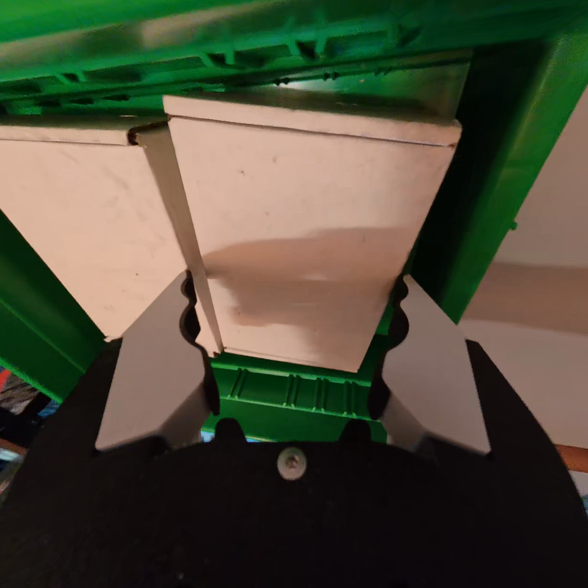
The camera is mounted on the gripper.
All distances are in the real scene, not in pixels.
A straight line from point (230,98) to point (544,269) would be 21.1 cm long.
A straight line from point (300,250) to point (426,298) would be 6.0 cm long.
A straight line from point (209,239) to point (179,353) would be 6.4 cm long.
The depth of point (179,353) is 7.9 cm.
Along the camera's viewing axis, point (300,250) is 11.9 cm out.
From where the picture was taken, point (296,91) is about 12.0 cm away.
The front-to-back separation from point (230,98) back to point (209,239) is 3.4 cm.
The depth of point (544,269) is 16.4 cm.
